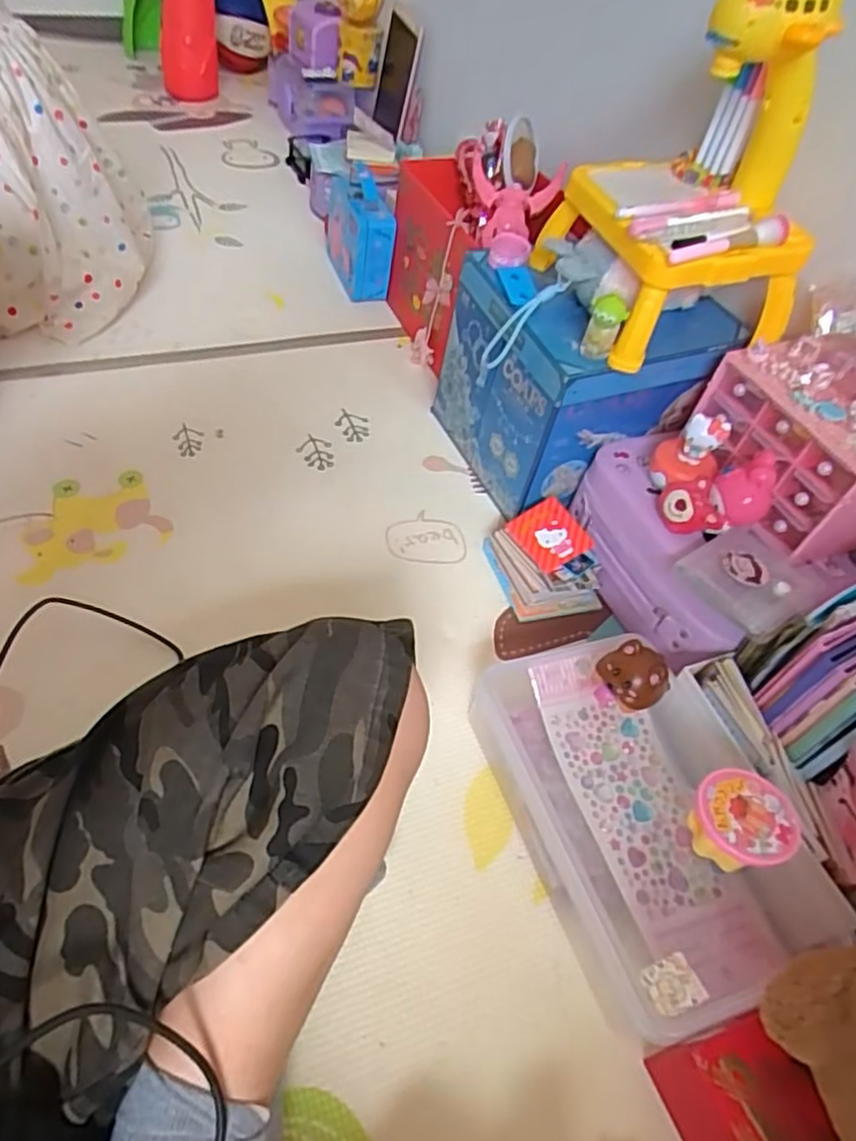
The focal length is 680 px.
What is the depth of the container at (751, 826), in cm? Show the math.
Endpoints: (687, 821), (800, 821)
Real size ≈ 8.2 cm
Size in pixels = 800 - 687 = 113 px
Depth = focal length · real size / size in pixels = 680 · 8.2 / 113 = 49.3 cm
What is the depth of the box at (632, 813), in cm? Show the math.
Endpoints: (509, 660), (750, 1011)
Real size ≈ 35.0 cm
Size in pixels = √((750 - 509)² + (1011 - 660)²) = 426 px
Depth = focal length · real size / size in pixels = 680 · 35.0 / 426 = 55.9 cm
